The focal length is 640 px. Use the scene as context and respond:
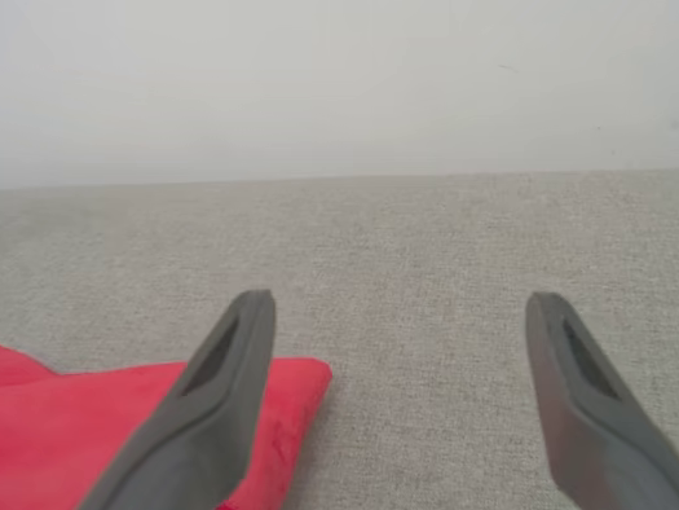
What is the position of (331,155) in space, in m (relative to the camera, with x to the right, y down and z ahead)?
(-0.009, -0.101, 0.650)

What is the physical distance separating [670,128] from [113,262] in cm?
47.4

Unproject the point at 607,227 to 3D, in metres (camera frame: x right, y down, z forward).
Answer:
(0.148, -0.015, 0.344)

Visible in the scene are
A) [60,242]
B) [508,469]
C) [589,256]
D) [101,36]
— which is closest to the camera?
[508,469]

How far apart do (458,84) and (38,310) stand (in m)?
0.391

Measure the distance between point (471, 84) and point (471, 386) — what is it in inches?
14.81

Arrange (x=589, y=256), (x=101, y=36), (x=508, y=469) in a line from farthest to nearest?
(x=101, y=36)
(x=589, y=256)
(x=508, y=469)

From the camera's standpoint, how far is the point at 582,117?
56.1cm

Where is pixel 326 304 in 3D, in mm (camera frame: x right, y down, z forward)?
(-7, 25, 328)

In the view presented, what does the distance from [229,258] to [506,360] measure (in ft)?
0.591

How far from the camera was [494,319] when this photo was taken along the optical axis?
297mm

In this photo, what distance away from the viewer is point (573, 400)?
81mm

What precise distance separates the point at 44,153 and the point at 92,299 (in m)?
0.412

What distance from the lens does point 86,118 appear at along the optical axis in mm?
680

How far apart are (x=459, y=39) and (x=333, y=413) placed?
1.293 feet

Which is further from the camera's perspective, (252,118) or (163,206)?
(252,118)

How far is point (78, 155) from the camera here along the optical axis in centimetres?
71.2

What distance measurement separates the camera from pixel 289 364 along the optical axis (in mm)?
264

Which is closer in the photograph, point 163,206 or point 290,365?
point 290,365

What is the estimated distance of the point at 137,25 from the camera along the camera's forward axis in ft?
1.987

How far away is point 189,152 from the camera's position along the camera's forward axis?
68.2cm

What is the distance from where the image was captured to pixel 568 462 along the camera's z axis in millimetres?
83
